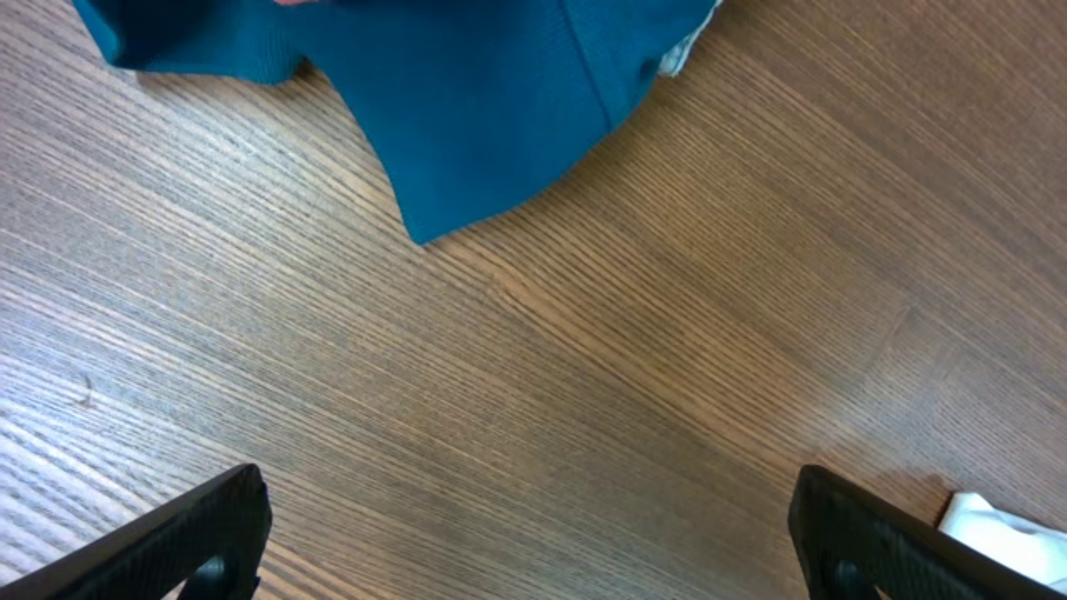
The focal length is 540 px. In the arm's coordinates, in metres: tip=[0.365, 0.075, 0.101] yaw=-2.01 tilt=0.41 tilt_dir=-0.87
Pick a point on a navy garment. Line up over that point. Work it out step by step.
Navy garment: at (487, 85)
Spot straight below the gripper: (477, 363)
Offset right in the picture: about -0.001 m
Offset up in the picture: about 0.085 m
Picture right, in the arm's axes = (cos(yaw), sin(yaw)) = (cos(-2.01), sin(-2.01)) = (-0.425, -0.905)
Picture up, in the arm's axes = (-sin(yaw), cos(yaw)) = (0.905, -0.425)
Move = offset right * picture right + offset up * picture up = -0.001 * (-0.425, -0.905) + 0.085 * (0.905, -0.425) = (0.077, -0.035) m
Goal = tip + move = (0.365, 0.075) + (0.077, -0.035) = (0.442, 0.040) m
Distance to move = sqrt(0.077^2 + (-0.035)^2) = 0.085 m
Lined up before the move (within 0.02 m)? 0.085 >= 0.02, so no
